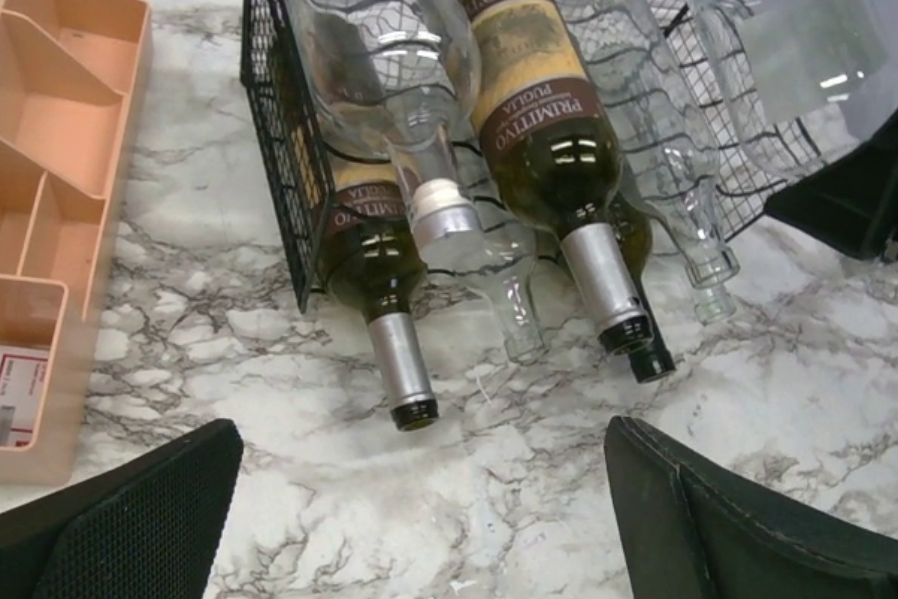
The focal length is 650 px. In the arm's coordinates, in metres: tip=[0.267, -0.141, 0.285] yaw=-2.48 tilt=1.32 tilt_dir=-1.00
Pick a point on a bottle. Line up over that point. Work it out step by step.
Bottle: pixel (546, 133)
Going straight down, the gripper lands at: (282, 563)
Gap right in the picture ≈ 0.097 m
Gap up in the picture ≈ 0.203 m
Picture right, in the arm's axes = (cos(yaw), sin(yaw)) = (cos(-2.48), sin(-2.48)) = (-0.789, -0.614)
Picture up, in the arm's axes = (-sin(yaw), cos(yaw)) = (0.614, -0.789)
Move = gap right × picture right + gap up × picture up = 0.097 × (-0.789, -0.614) + 0.203 × (0.614, -0.789) = (0.048, -0.220) m
New position = tip + move = (0.267, -0.141) + (0.048, -0.220) = (0.315, -0.361) m
Length of the move = √(0.048² + (-0.220)²) = 0.225 m
Lined up to begin with (within 0.02 m)? 0.225 ≥ 0.02, so no
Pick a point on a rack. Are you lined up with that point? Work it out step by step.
Rack: pixel (9, 171)
Going straight down, the gripper lands at: (282, 563)
Gap right in the picture ≈ -0.174 m
Gap up in the picture ≈ 0.192 m
Picture right, in the arm's axes = (cos(yaw), sin(yaw)) = (cos(-2.48), sin(-2.48)) = (-0.789, -0.614)
Picture up, in the arm's axes = (-sin(yaw), cos(yaw)) = (0.614, -0.789)
Move = gap right × picture right + gap up × picture up = -0.174 × (-0.789, -0.614) + 0.192 × (0.614, -0.789) = (0.255, -0.045) m
New position = tip + move = (0.267, -0.141) + (0.255, -0.045) = (0.522, -0.186) m
Length of the move = √(0.255² + (-0.045)²) = 0.259 m
Lined up (within 0.02 m)? 0.259 ≥ 0.02, so no
